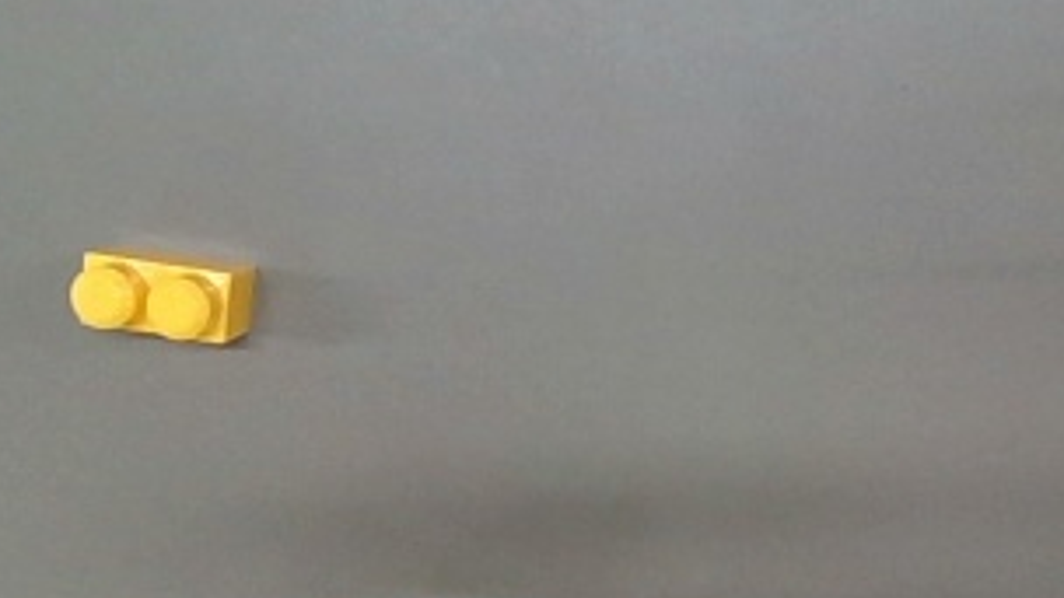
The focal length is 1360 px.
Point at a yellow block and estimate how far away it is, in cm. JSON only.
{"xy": [194, 302], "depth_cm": 56.7}
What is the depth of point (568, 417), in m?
0.627
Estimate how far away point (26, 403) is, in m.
0.621
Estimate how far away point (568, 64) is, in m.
0.599
